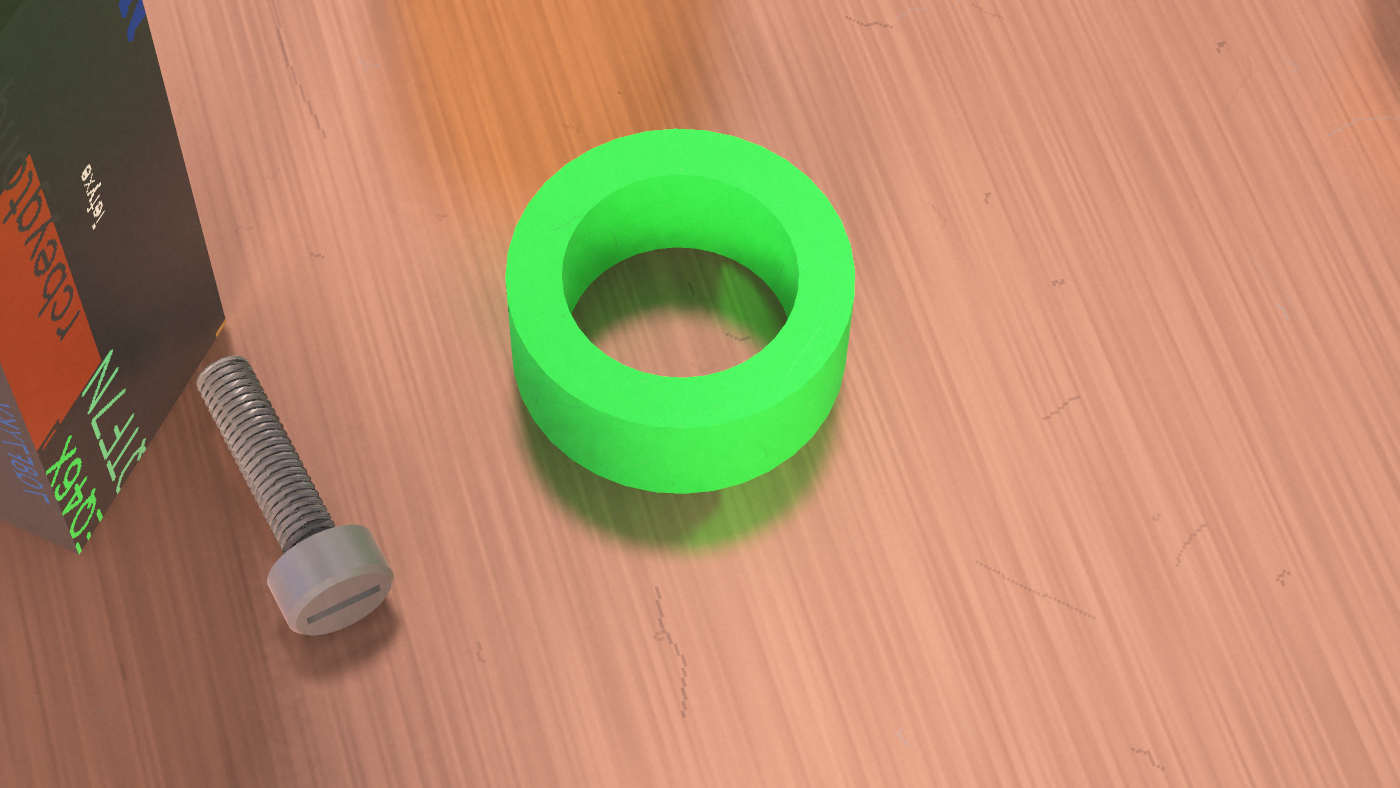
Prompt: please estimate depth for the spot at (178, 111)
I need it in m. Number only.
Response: 0.412

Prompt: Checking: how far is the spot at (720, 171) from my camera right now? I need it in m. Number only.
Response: 0.386

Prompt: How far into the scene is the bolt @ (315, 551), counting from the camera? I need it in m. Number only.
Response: 0.362

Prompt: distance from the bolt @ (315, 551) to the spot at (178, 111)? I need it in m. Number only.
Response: 0.085

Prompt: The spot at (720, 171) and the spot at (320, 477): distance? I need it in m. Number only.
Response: 0.069

